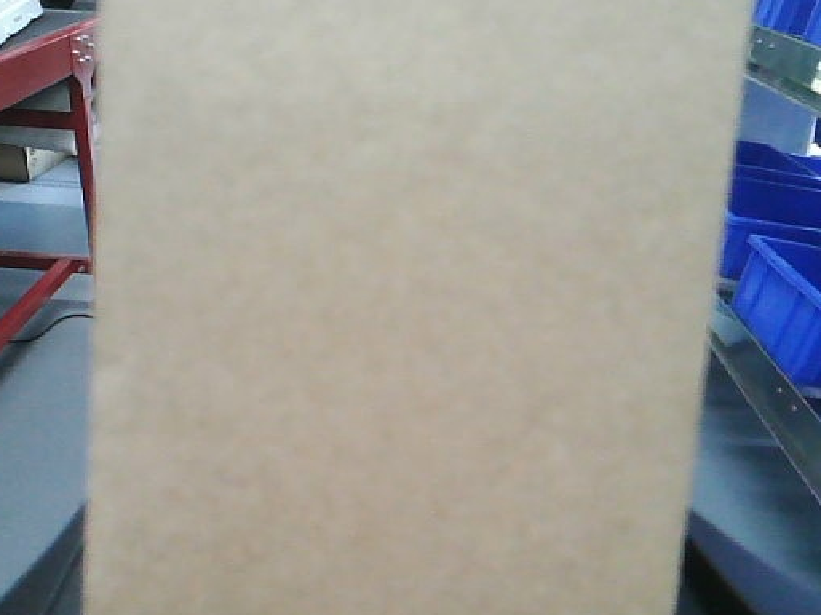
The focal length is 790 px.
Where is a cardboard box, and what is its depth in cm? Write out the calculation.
Location: (409, 328)
Endpoints: (93, 336), (706, 352)
Span in the image = sqrt((706 - 93)**2 + (352 - 336)**2) = 613 px
True span ~ 5.2 cm
Depth = focal length * true span / span in the image = 790 * 5.2 / 613 = 6.7 cm
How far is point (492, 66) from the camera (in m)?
0.066
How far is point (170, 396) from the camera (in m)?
0.070
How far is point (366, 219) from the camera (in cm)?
6.7
